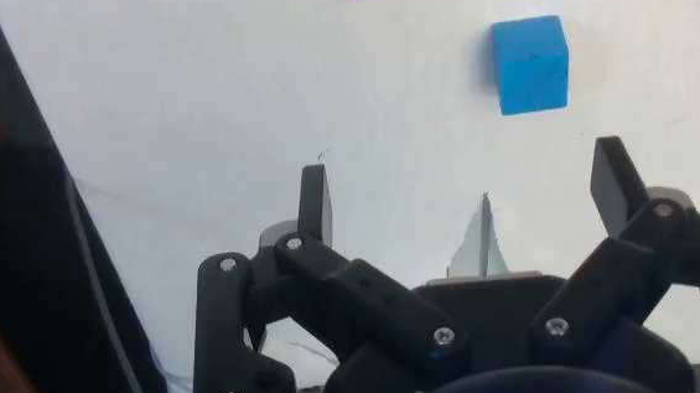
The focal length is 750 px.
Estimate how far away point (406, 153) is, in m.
0.67
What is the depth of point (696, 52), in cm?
58.8
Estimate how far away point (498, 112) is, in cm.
63.3
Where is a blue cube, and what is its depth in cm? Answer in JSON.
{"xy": [529, 65], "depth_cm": 54.2}
